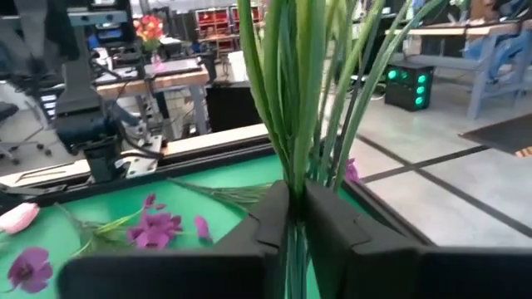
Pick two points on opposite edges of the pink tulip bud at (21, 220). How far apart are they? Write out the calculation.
Real size ≈ 3.4 cm
Edge pixels: (14, 208), (25, 228)
Apparent size = sqrt((25 - 14)^2 + (228 - 208)^2) = 23 px
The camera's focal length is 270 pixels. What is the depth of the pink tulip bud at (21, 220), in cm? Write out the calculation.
Depth = focal length * real size / apparent size = 270 * 3.4 / 23 = 39.9 cm
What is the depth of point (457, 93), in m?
3.22
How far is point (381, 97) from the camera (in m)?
3.43
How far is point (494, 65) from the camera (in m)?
2.55
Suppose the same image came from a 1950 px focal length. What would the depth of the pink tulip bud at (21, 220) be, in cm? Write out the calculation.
Depth = focal length * real size / apparent size = 1950 * 3.4 / 23 = 288.3 cm
